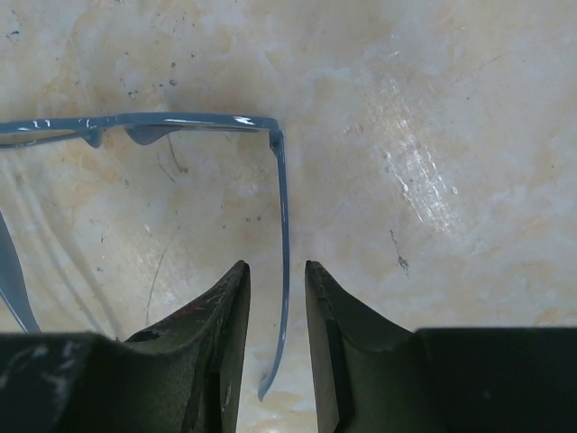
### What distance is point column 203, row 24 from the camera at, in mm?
about 158mm

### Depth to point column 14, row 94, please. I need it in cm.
about 17.0cm

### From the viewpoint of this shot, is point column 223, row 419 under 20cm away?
yes

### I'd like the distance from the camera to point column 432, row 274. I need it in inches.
about 7.0in

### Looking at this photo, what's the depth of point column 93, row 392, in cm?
about 3.2cm

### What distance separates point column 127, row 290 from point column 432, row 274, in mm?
about 160mm

